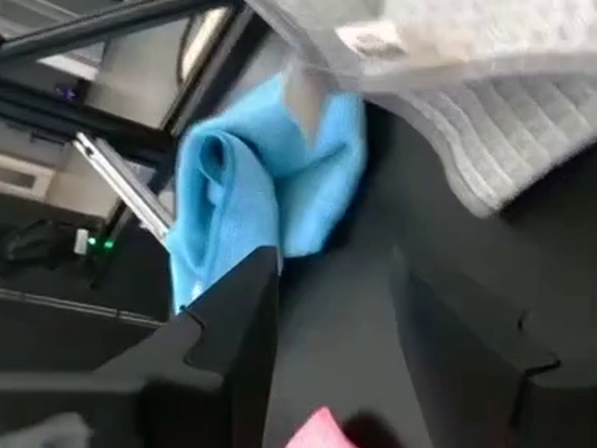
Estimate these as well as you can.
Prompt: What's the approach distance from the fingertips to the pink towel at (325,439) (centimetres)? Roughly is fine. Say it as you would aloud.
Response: Six centimetres

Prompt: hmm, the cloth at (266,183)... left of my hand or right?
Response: Left

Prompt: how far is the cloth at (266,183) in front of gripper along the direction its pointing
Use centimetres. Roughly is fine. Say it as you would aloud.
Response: Seventeen centimetres

